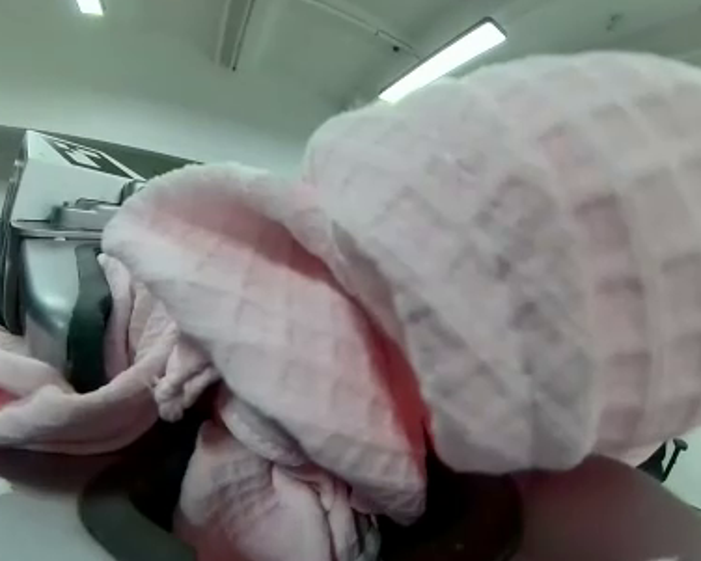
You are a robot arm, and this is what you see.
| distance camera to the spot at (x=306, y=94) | 3.07 m. |
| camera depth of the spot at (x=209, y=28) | 2.01 m. |
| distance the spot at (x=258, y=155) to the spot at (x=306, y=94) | 1.07 m. |
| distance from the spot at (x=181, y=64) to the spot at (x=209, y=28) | 0.54 m. |
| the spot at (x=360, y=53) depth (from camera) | 2.35 m. |
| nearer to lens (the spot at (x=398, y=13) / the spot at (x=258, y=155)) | The spot at (x=398, y=13). |
